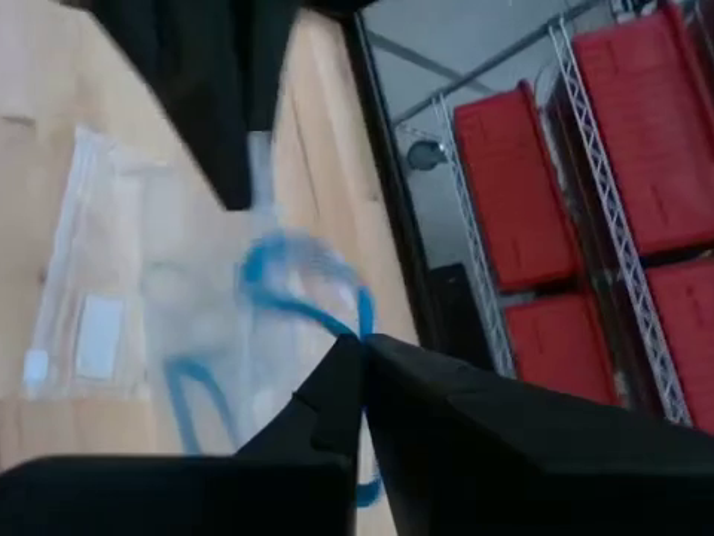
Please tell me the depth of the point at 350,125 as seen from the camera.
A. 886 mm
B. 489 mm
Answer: B
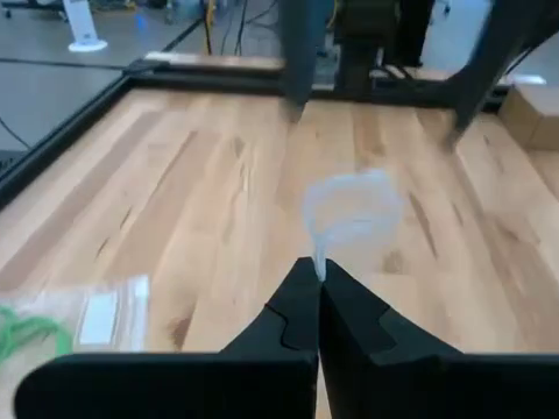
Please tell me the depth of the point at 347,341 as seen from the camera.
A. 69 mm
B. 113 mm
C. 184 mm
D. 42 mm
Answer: A
